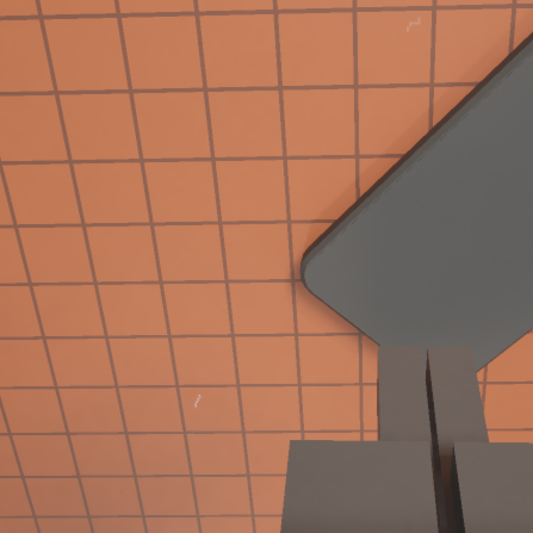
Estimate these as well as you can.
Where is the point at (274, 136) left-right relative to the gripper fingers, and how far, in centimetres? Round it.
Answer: 3 to the left
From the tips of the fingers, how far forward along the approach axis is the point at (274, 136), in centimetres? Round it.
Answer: 12
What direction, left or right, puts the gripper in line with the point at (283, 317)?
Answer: left
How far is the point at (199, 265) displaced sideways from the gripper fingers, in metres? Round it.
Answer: 0.06 to the left
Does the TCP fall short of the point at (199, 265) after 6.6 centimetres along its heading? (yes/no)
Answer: yes
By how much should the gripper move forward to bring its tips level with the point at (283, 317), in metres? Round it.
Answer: 0.12
